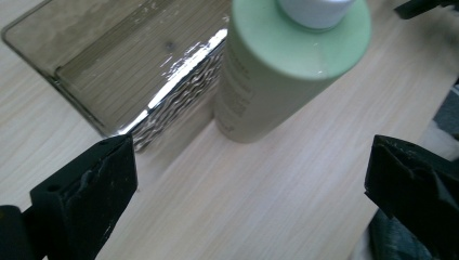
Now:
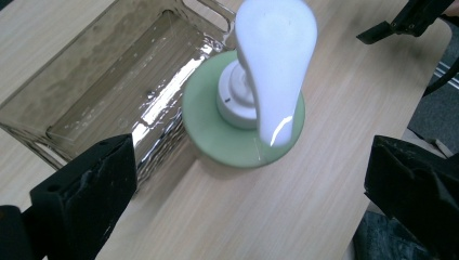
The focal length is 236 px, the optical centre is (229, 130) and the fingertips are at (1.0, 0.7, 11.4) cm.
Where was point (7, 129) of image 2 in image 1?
[19, 55]
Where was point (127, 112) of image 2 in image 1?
[144, 61]
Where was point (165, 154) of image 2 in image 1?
[182, 106]
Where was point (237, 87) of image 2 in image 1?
out of view
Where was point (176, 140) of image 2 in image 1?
[196, 93]
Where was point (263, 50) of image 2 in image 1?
out of view
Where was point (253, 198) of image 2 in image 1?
[271, 166]
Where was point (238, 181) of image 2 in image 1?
[256, 146]
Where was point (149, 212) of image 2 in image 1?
[158, 168]
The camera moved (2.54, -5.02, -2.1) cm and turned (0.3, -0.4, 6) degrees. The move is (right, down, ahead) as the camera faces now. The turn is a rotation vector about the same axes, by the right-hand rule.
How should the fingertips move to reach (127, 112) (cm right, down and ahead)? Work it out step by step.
In image 1: (144, 61)
Lens distortion: small
Corrected for the turn = (144, 61) rotated by (-0.3, 0.4, -6) degrees = (139, 72)
Disparity in y = 72 − 112 = -40 px
Pixels from centre = 72 − 130 = -58 px
Depth = (focal length × move down − pixels from centre × move ahead) ÷ disparity = (236 × (-5.02) − (-58) × (-2.1)) ÷ (-40) = (-1184.72 − 121.8) ÷ (-40) = -1306.52 ÷ (-40) = 32.7 cm
Right of the camera ≈ -14.3 cm
Down from the camera ≈ -2.5 cm
From the fingertips = (right, down, depth) − fingertips = (-14.3, -2.5, 32.7) − (1.0, 0.7, 11.4) = (-15.3, -3.2, 21.3) cm
Between the fingers? no
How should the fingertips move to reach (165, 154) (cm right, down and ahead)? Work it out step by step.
In image 1: (182, 106)
Lens distortion: small
Corrected for the turn = (182, 106) rotated by (-0.3, 0.4, -6) degrees = (182, 112)
Disparity in y = 112 − 154 = -42 px
Pixels from centre = 112 − 130 = -18 px
Depth = (focal length × move down − pixels from centre × move ahead) ÷ disparity = (236 × (-5.02) − (-18) × (-2.1)) ÷ (-42) = (-1184.72 − 37.8) ÷ (-42) = -1222.52 ÷ (-42) = 29.1 cm
Right of the camera = (x − centre x) × depth ÷ focal length = (165 − 229) × 29.1 ÷ 236 = -7.9 cm
Down from the camera = (y − centre y) × depth ÷ focal length = (154 − 130) × 29.1 ÷ 236 = 3.0 cm
From the fingertips = (right, down, depth) − fingertips = (-7.9, 3.0, 29.1) − (1.0, 0.7, 11.4) = (-8.9, 2.3, 17.7) cm
Between the fingers? no
